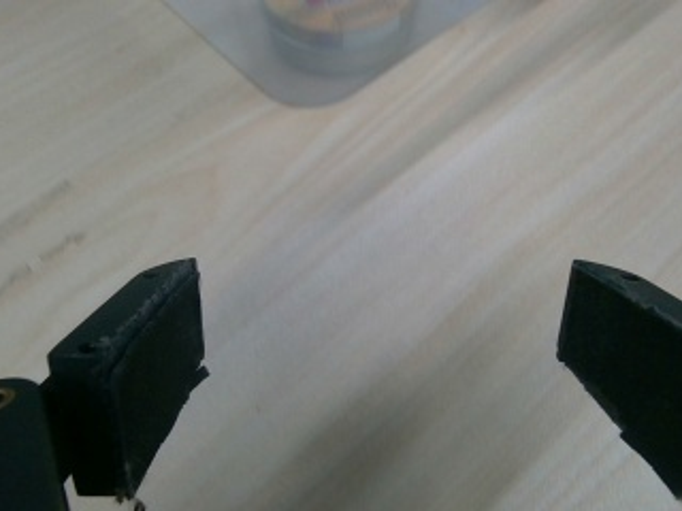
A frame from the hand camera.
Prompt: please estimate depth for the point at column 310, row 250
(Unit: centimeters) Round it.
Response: Its depth is about 17 cm.

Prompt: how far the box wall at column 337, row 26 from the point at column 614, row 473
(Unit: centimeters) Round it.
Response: It's about 21 cm.

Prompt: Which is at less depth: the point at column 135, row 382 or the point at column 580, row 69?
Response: That's the point at column 135, row 382.

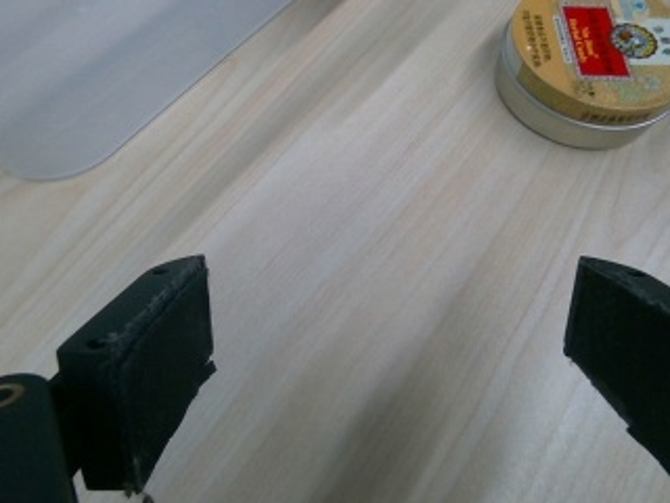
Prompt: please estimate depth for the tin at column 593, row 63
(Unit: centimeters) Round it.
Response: Its depth is about 16 cm.

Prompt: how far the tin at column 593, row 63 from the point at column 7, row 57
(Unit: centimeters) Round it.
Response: It's about 24 cm.

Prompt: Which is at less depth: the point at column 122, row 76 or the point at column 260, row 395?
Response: That's the point at column 260, row 395.

